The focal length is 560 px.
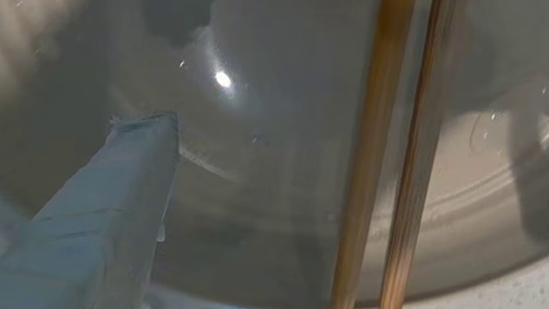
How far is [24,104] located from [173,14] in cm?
4.5

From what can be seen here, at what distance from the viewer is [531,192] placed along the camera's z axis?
171 mm

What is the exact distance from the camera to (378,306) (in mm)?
173

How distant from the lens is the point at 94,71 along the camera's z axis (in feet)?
0.522

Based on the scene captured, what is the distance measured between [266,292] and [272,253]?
0.042ft

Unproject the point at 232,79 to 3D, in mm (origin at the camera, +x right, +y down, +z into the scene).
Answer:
(-12, -22, 169)

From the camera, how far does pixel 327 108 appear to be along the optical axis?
0.561 ft

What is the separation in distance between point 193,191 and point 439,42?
0.087 metres

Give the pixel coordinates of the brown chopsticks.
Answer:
[375, 122]

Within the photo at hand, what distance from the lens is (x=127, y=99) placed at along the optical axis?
16.5 centimetres

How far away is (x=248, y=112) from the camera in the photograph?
0.569ft

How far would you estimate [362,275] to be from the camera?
17.5cm

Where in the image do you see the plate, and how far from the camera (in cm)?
[203, 34], 16.3 cm

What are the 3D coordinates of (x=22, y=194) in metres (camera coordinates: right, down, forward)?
(-0.063, 0.010, 0.147)

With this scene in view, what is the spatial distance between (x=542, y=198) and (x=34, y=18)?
153mm

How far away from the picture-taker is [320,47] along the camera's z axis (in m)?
0.163
